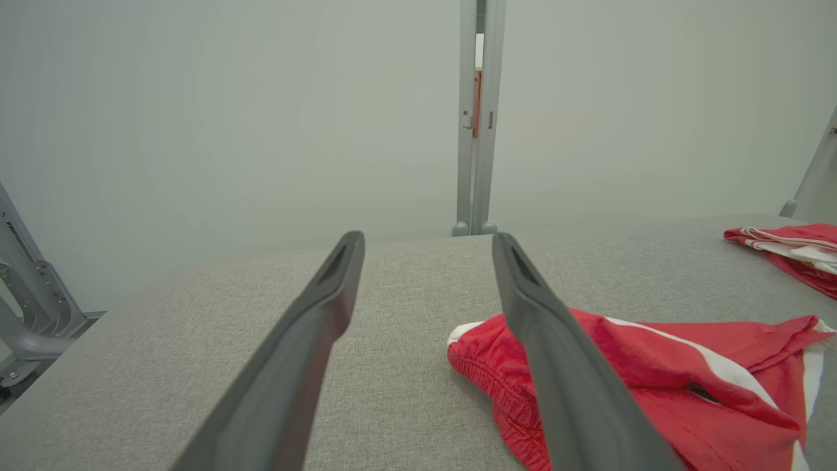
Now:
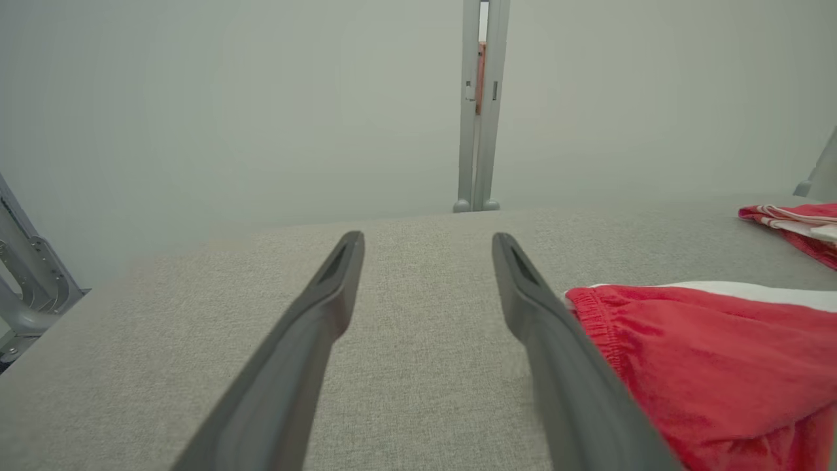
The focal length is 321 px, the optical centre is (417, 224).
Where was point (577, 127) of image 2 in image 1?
[569, 152]
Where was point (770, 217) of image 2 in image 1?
[753, 239]
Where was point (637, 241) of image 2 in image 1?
[628, 263]
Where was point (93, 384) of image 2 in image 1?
[114, 407]
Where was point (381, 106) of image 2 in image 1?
[382, 134]
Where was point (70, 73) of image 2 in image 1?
[84, 102]
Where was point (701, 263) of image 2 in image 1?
[689, 284]
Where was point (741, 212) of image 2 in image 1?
[726, 234]
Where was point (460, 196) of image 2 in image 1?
[459, 219]
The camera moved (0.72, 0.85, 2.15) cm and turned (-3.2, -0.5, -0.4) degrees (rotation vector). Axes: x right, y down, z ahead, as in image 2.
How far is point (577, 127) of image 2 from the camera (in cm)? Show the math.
In image 1: (569, 152)
Lens distortion: small
With the camera's turn undone = (569, 152) rotated by (3.2, 0.5, 0.4) degrees = (575, 134)
Disparity in y = 134 − 127 = 7 px, too small to triangulate
Depth ≈ 68.9 cm
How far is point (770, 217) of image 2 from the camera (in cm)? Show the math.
In image 1: (753, 239)
Lens distortion: too large to triangulate
Depth ≈ 37.1 cm
